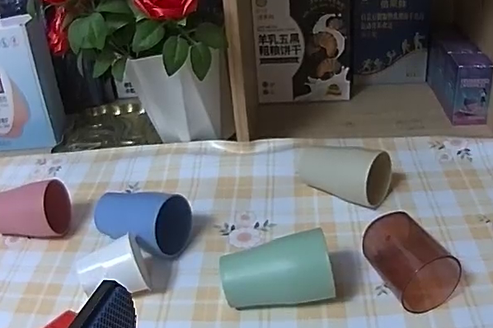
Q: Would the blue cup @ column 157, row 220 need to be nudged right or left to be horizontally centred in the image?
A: right
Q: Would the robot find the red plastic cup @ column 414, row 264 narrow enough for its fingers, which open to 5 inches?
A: yes
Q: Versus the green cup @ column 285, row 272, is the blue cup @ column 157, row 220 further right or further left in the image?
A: left
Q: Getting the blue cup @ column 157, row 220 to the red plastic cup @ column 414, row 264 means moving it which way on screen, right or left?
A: right
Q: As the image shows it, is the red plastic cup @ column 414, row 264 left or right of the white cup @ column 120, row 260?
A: right
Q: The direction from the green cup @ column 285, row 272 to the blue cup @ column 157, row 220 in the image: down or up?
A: up
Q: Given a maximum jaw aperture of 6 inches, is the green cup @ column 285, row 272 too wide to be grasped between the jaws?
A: no
